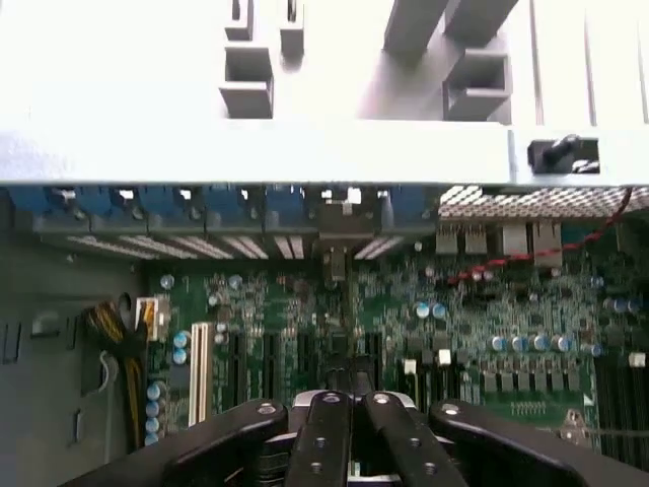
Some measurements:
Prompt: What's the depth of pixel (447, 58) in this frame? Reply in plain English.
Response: 28.7 cm from the camera.

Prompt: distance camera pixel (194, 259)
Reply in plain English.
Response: It's 24.6 cm away.

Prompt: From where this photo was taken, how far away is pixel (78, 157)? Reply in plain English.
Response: The camera is 9.9 cm from pixel (78, 157).

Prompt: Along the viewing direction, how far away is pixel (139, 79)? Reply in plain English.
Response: Roughly 28.2 cm from the viewpoint.

